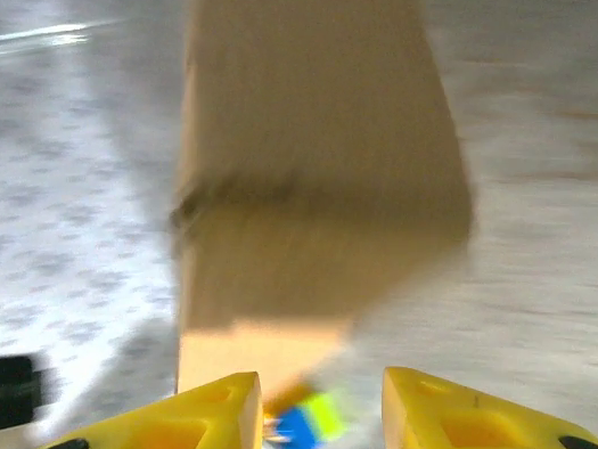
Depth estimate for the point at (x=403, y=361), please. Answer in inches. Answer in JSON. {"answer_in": 8.7}
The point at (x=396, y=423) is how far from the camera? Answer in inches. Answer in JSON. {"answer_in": 3.1}
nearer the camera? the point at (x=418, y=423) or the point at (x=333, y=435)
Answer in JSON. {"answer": "point at (x=418, y=423)"}
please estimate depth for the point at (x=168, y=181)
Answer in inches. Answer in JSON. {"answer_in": 20.7}
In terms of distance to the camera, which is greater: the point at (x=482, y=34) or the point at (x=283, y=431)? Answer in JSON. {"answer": "point at (x=283, y=431)"}
